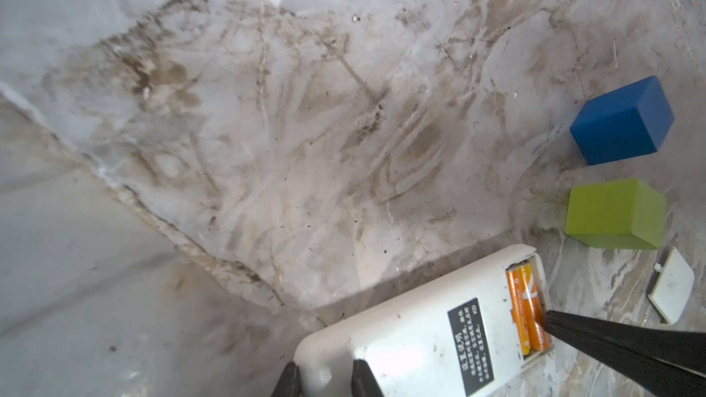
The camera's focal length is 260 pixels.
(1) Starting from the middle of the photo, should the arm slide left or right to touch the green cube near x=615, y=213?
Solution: right
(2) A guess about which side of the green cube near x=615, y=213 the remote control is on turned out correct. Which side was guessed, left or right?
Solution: left
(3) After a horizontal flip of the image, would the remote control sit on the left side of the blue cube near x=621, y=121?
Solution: no
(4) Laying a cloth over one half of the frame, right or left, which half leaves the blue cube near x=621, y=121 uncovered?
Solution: left
